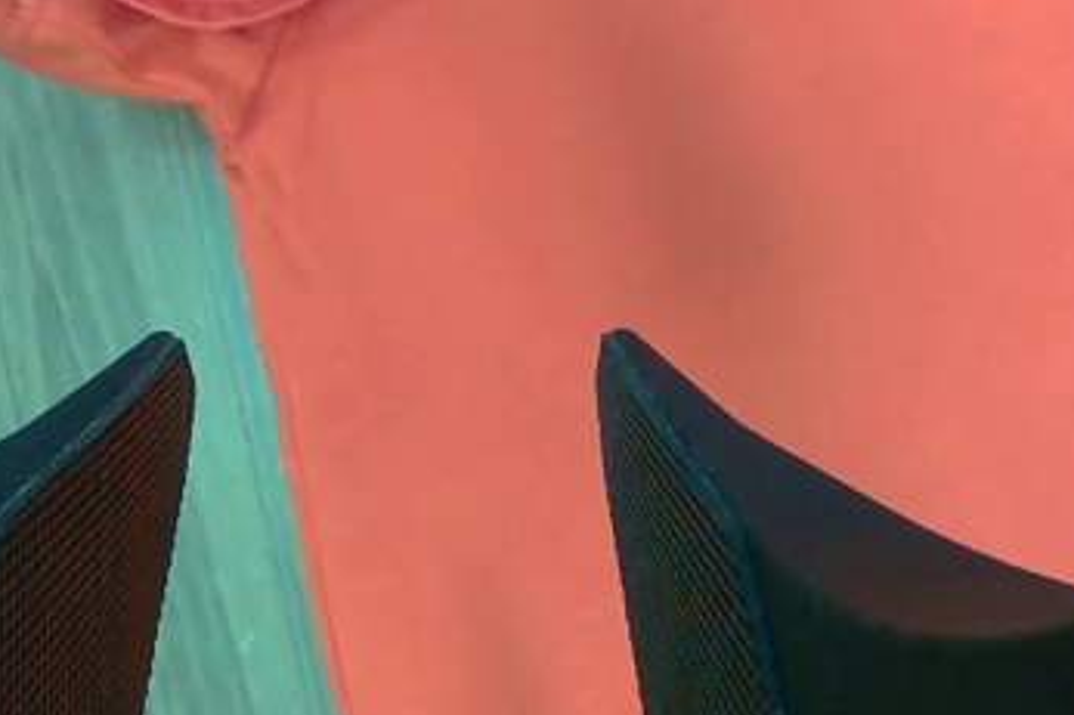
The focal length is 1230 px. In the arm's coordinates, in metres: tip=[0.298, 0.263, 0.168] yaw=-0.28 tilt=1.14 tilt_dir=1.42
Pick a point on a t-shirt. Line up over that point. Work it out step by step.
T-shirt: at (979, 156)
Spot straight below the gripper: (594, 433)
Gap right in the picture: about 0.090 m
Gap up in the picture: about 0.058 m
Picture right, in the arm's axes = (cos(yaw), sin(yaw)) = (cos(-0.28), sin(-0.28)) = (0.961, -0.276)
Picture up, in the arm's axes = (-sin(yaw), cos(yaw)) = (0.276, 0.961)
Move = gap right * picture right + gap up * picture up = 0.090 * (0.961, -0.276) + 0.058 * (0.276, 0.961) = (0.102, 0.031) m
Target = tip + move = (0.298, 0.263) + (0.102, 0.031) = (0.400, 0.294) m
Length of the move = sqrt(0.102^2 + 0.031^2) = 0.107 m
Lined up before the move (within 0.02 m)? 0.107 >= 0.02, so no
